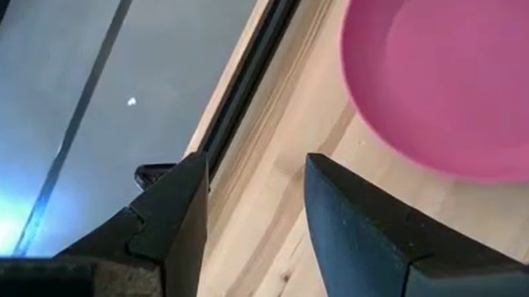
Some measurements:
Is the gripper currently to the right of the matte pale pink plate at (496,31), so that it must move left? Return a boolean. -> False
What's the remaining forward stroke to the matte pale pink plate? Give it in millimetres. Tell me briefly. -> Roughly 204 millimetres ahead of the tips.
